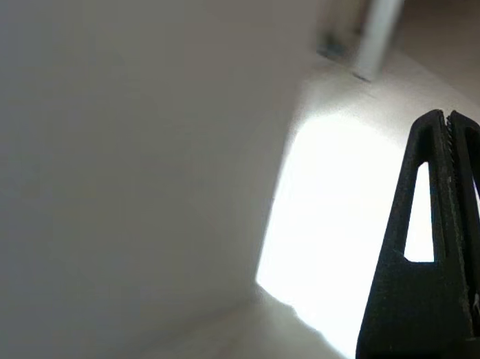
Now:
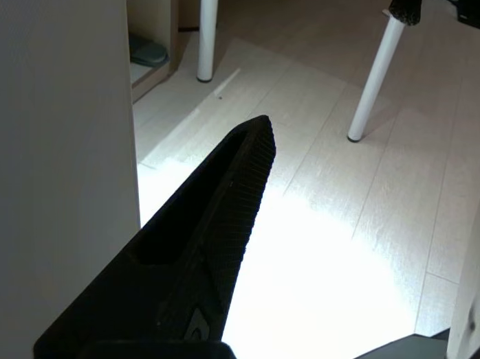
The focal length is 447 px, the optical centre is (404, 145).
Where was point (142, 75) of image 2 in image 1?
[321, 62]
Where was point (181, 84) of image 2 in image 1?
[346, 77]
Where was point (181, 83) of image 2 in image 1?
[346, 77]
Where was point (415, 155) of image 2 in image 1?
out of view
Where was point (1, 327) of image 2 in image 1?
[199, 200]
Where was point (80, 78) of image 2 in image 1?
[293, 46]
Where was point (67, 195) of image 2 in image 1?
[261, 123]
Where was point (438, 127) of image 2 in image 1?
out of view
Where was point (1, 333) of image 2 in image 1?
[198, 205]
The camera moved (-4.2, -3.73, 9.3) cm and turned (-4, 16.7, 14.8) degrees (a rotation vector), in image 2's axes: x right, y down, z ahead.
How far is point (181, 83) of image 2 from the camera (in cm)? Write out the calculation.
Match in image 1: (346, 77)
Lens distortion: small
With the camera's turn undone = (346, 77) rotated by (4, -16.7, -14.8) degrees = (182, 74)
Parallax in y = 74 - 83 = -9 px, too small to triangulate
Depth: about 122.3 cm
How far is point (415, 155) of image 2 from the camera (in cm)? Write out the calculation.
Match in image 1: out of view, so can't triangulate
Depth: about 139.3 cm
